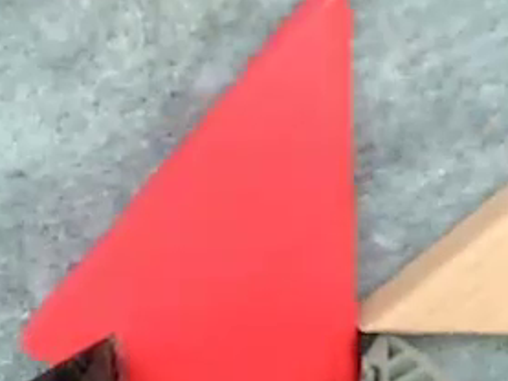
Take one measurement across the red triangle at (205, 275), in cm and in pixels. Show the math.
True size ≈ 4.0 cm
Endpoints: (68, 275), (354, 275)
Apparent size = 354 - 68 = 286 px
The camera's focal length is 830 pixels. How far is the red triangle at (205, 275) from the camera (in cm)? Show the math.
Depth = focal length * true size / apparent size = 830 * 4.0 / 286 = 11.6 cm
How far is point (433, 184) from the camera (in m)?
0.12
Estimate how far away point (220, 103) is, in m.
0.11
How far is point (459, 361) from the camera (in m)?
0.13
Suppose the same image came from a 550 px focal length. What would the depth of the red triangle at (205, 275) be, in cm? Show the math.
Depth = focal length * true size / apparent size = 550 * 4.0 / 286 = 7.7 cm
